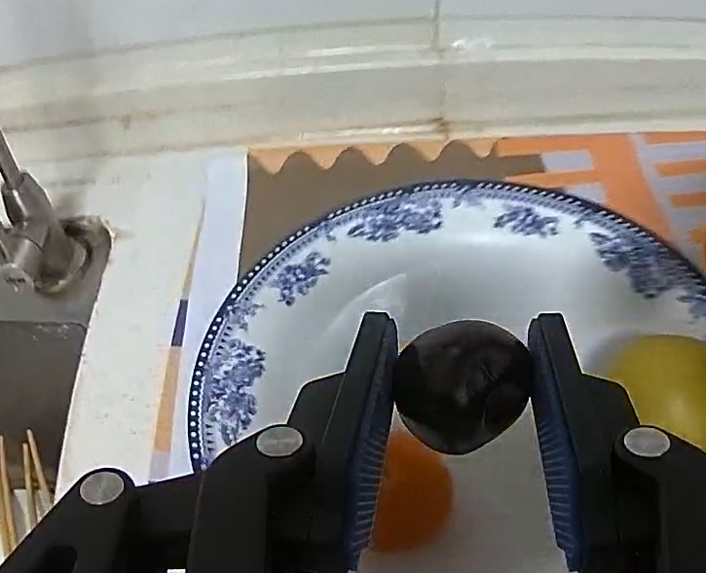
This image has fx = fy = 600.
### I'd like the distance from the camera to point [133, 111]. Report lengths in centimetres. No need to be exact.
About 32 cm

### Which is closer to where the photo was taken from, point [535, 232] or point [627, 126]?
Point [535, 232]

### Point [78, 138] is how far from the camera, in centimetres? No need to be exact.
About 33 cm

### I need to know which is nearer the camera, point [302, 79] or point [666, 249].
Point [666, 249]

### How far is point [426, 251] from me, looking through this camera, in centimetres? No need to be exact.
About 27 cm

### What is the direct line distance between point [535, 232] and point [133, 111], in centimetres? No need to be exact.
About 23 cm

